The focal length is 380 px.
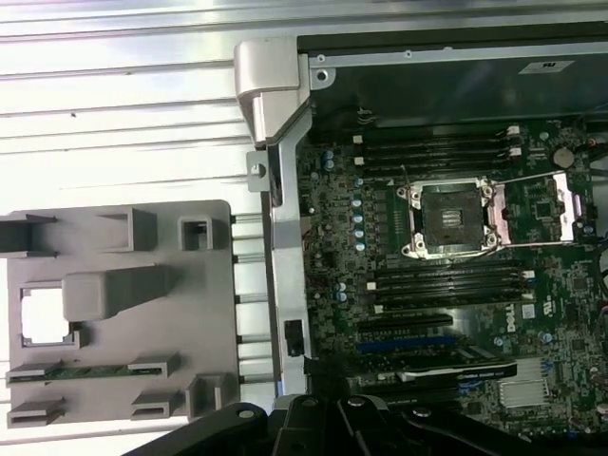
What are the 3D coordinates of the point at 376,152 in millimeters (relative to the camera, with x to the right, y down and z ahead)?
(71, -78, 361)

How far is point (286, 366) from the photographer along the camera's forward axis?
0.672 ft

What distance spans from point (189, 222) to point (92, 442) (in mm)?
240

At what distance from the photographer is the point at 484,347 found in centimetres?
35.8

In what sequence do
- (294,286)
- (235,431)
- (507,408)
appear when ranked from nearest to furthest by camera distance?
(235,431) < (294,286) < (507,408)

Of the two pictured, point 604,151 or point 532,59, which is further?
point 604,151

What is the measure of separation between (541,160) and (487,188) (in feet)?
0.212

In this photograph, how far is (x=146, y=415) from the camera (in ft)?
1.111

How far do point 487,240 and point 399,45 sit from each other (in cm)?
22.0

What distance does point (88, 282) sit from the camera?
0.744 ft

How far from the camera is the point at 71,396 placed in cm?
35.9

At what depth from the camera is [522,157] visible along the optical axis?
1.201 ft

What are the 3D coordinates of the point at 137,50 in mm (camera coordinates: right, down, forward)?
(-168, -186, 380)

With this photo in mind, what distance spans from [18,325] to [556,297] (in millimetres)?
521

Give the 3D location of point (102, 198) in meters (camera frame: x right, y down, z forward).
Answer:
(-0.200, -0.035, 0.373)

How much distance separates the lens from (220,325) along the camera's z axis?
0.366 metres

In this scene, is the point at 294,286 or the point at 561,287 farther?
the point at 561,287

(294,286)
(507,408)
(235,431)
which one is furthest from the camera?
(507,408)

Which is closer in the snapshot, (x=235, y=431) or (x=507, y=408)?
(x=235, y=431)

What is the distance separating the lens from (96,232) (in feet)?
1.199

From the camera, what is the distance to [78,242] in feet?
1.197

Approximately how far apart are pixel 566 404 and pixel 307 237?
297 mm

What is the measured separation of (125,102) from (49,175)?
0.105 metres
